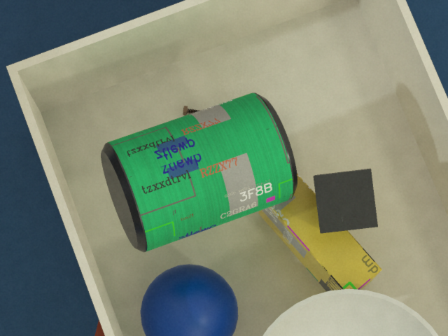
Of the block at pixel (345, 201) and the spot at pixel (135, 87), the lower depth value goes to the block at pixel (345, 201).
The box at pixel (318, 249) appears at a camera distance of 92.5 centimeters.
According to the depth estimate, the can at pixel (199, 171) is 86.0 centimeters from the camera.
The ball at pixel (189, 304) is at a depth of 91.8 centimeters.
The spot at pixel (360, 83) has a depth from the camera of 102.3 centimeters.
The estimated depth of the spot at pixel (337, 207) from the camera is 88.9 centimeters.
